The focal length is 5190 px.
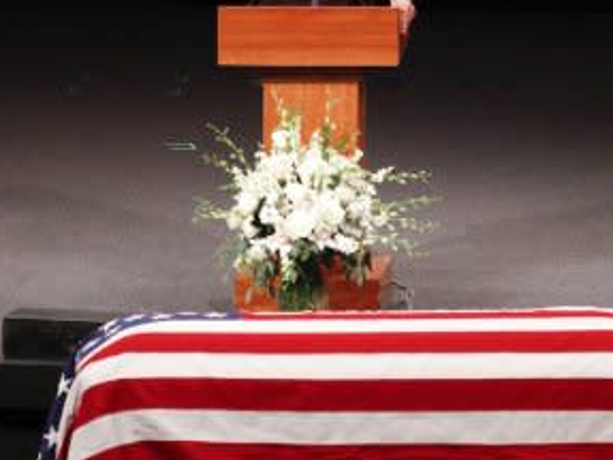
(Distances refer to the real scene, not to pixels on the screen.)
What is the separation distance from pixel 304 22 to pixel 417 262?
249 centimetres

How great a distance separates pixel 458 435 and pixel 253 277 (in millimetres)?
2359

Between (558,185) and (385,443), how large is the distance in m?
7.70

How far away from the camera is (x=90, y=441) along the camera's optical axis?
40.0ft

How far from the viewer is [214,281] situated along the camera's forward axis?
55.0 feet

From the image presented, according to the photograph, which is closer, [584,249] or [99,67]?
[584,249]

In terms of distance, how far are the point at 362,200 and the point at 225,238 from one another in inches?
148

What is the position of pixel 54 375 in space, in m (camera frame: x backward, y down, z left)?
(-14.35, 0.40, 0.70)

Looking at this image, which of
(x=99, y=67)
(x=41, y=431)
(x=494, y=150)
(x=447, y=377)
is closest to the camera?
(x=447, y=377)

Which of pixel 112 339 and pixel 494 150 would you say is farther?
pixel 494 150

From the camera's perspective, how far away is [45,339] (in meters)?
14.5

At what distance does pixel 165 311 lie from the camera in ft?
52.3

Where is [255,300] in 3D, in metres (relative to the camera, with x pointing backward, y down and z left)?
(-14.97, 0.20, 0.15)

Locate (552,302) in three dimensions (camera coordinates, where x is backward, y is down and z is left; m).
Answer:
(-16.12, 0.23, -0.76)

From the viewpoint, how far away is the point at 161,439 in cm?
1222

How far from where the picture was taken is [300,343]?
12.4 m

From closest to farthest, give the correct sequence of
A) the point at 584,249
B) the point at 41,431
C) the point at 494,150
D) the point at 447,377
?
the point at 447,377
the point at 41,431
the point at 584,249
the point at 494,150

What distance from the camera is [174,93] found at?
24396 millimetres

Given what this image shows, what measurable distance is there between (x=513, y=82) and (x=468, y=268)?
308 inches

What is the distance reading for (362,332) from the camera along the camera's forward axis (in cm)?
1245

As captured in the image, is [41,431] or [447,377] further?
[41,431]

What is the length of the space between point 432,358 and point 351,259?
241 centimetres

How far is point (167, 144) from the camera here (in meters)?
21.7
